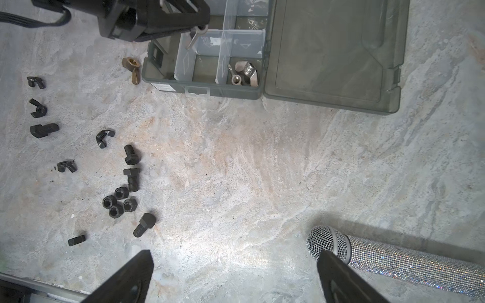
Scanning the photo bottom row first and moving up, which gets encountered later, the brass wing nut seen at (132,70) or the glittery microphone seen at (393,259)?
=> the brass wing nut
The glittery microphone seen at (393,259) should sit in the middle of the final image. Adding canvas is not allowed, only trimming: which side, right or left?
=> left
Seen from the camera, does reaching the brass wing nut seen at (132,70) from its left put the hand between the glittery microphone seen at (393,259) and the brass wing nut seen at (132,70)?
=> no
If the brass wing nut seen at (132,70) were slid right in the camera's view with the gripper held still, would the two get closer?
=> yes
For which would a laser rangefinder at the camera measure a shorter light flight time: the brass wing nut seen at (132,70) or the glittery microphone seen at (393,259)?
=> the glittery microphone
